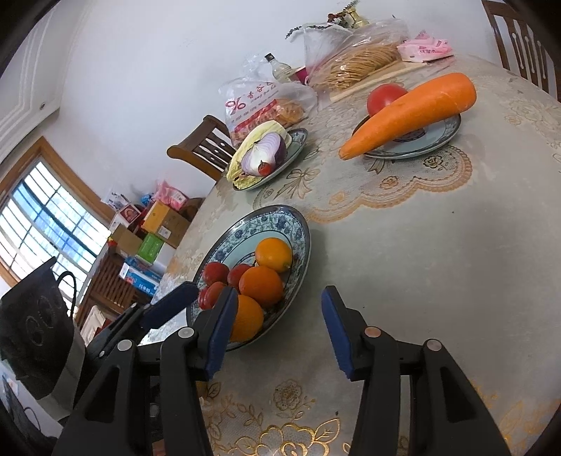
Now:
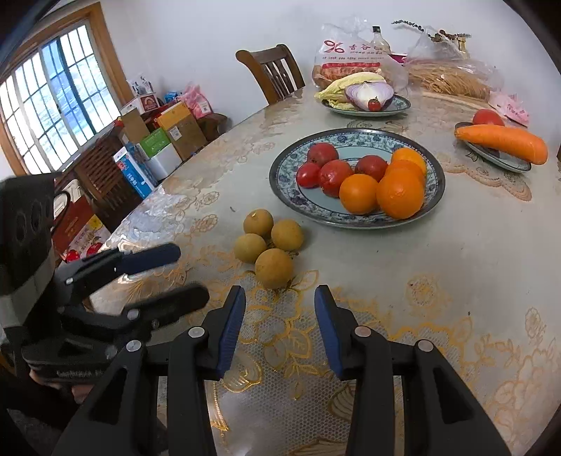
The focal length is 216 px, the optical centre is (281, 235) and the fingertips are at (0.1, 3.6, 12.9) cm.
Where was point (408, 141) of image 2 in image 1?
[288, 208]
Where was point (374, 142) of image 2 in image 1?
[263, 224]
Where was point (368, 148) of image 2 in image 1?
[259, 234]
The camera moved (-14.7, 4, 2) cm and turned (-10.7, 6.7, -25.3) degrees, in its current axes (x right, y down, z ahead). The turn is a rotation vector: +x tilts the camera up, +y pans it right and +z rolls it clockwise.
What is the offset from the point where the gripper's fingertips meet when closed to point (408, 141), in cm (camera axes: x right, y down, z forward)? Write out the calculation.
Same point in image 1: (288, 208)
Lens distortion: too large to triangulate
Depth by eye ≈ 20.3 cm
Right of the camera ≈ 14.9 cm
Down from the camera ≈ -11.0 cm
From the fingertips = (right, down, depth) − fingertips = (14.9, -11.0, 20.3) − (0.1, 3.6, 12.9) = (14.8, -14.6, 7.4) cm
Between the fingers? no
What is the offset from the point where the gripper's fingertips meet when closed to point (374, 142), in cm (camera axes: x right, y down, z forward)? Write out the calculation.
Same point in image 1: (263, 224)
Lens distortion: too large to triangulate
Depth by eye ≈ 23.1 cm
Right of the camera ≈ 11.6 cm
Down from the camera ≈ -11.5 cm
From the fingertips = (right, down, depth) − fingertips = (11.6, -11.5, 23.1) − (0.1, 3.6, 12.9) = (11.5, -15.1, 10.2) cm
Between the fingers? no
